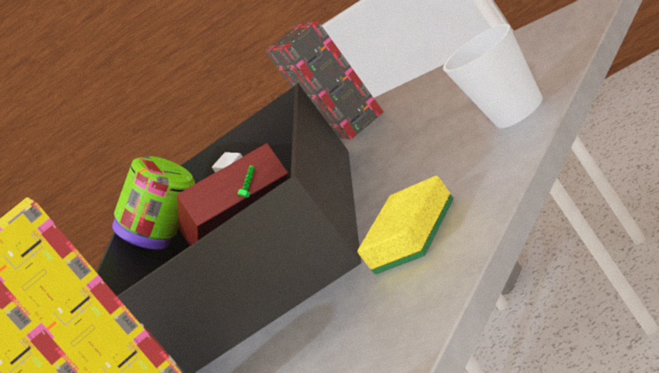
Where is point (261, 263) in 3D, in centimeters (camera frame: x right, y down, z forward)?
(-7.2, 8.1, 118.3)

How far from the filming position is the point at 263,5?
3.766 metres

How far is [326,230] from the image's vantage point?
3.845 feet

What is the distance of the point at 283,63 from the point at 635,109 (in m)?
1.967

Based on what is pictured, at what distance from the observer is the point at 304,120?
1394 mm

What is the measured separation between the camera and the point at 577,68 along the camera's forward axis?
1265 millimetres

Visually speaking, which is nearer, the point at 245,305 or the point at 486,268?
the point at 486,268

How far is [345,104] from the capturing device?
1593mm

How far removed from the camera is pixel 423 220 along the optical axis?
43.89 inches

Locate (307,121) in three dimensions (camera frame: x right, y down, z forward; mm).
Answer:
(-28, -82, 1410)

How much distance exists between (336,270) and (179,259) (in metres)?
0.165

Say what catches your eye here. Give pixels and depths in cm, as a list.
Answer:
- sponge (406, 225): 110.1 cm
- jar (151, 202): 142.9 cm

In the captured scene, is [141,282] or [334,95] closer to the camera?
[141,282]

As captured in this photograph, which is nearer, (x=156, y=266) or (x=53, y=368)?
(x=53, y=368)

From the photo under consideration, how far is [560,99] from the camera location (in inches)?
47.99

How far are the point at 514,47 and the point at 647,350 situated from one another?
1.262 metres

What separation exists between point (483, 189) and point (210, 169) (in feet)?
1.742

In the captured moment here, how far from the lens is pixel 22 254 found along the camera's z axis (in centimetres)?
80.6
